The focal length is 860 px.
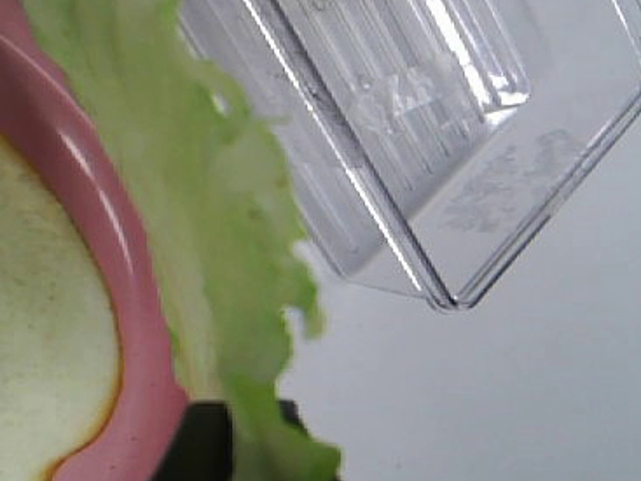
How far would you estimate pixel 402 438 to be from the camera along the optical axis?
1.004 ft

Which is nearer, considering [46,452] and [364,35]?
[46,452]

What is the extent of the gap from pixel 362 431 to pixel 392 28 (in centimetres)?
13.8

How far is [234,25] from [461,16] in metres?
0.10

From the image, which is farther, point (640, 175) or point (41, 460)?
point (640, 175)

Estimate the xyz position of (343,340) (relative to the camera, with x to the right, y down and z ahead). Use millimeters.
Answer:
(7, 33, 291)

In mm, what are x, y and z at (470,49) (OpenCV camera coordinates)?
(55, -70, 325)

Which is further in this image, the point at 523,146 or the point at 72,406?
the point at 523,146

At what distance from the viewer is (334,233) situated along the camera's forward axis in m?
0.29

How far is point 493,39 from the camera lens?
33.1cm

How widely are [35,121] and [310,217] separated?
99mm

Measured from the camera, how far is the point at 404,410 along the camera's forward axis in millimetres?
307

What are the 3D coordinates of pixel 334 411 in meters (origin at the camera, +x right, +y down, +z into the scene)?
(0.004, 0.057, 0.289)

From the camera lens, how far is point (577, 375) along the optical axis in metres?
0.36

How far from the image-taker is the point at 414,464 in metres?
0.31

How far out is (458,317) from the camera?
32.4 cm

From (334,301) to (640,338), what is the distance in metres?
0.17

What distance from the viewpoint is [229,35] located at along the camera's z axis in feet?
0.85

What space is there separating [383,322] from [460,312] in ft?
0.12

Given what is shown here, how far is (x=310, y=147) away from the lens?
0.917 feet

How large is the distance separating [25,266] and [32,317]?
0.01 m
